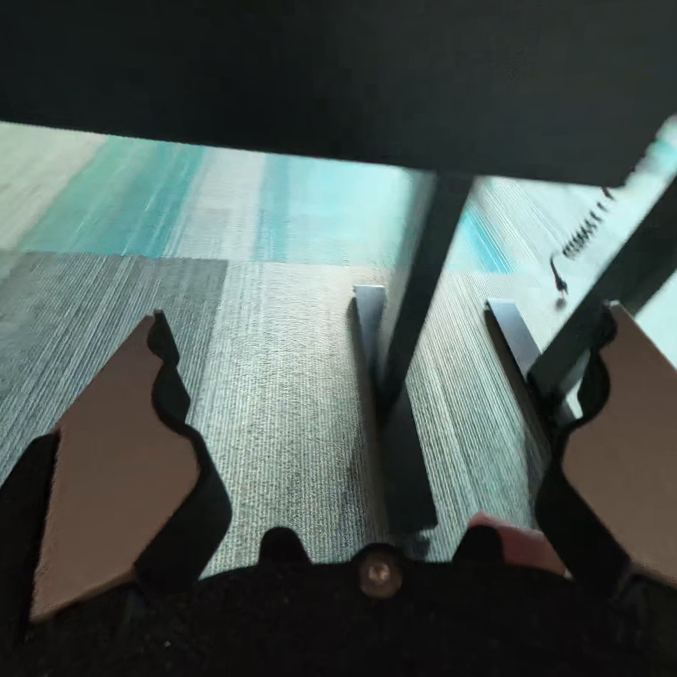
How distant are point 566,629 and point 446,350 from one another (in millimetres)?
847

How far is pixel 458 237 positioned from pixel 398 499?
0.895m

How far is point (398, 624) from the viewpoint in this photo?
0.049 meters

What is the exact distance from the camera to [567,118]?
0.362 ft

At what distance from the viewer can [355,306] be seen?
938 millimetres

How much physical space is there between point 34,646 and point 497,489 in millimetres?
708

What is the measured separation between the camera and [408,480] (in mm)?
619

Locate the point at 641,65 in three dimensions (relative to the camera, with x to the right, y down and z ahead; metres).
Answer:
(0.087, -0.078, 0.099)

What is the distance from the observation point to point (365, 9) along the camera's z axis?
0.289 feet

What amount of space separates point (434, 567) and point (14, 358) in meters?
0.914

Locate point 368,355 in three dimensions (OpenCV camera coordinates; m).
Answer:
(0.069, 0.035, 0.797)

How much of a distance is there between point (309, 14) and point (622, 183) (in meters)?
0.121

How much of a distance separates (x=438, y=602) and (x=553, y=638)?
0.045ft

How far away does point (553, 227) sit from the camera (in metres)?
1.331

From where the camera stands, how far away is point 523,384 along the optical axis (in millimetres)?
808

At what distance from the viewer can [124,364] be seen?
0.336 feet

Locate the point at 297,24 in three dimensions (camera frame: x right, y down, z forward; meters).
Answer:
(-0.009, -0.074, 0.091)

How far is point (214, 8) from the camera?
3.50 inches
